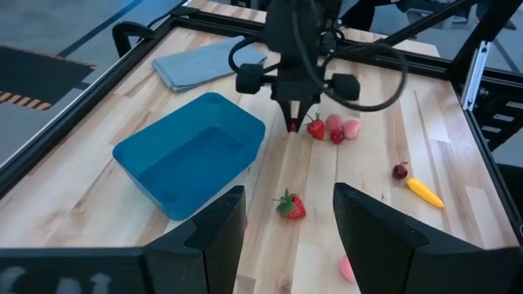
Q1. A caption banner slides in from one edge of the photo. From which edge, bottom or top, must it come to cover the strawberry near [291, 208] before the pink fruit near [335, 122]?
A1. bottom

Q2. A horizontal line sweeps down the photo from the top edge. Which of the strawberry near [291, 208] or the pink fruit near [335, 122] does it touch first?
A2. the pink fruit

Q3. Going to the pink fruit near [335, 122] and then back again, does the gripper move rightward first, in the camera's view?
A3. yes

